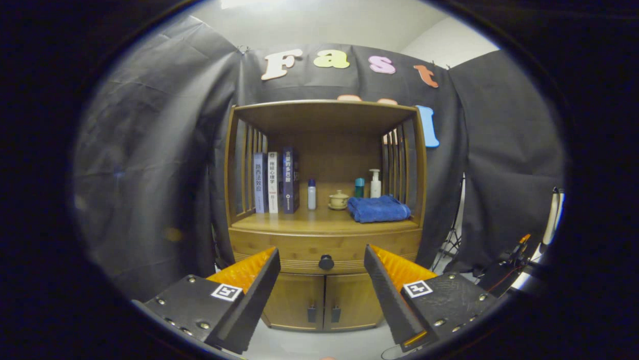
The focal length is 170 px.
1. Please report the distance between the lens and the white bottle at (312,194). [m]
0.665m
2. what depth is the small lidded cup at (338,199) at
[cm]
64.4cm
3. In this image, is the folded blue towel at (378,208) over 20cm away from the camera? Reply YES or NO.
YES
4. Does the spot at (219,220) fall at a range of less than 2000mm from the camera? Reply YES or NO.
YES
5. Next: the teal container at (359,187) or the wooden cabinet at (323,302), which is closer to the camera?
The wooden cabinet
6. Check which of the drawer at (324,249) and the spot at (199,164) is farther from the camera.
The spot at (199,164)
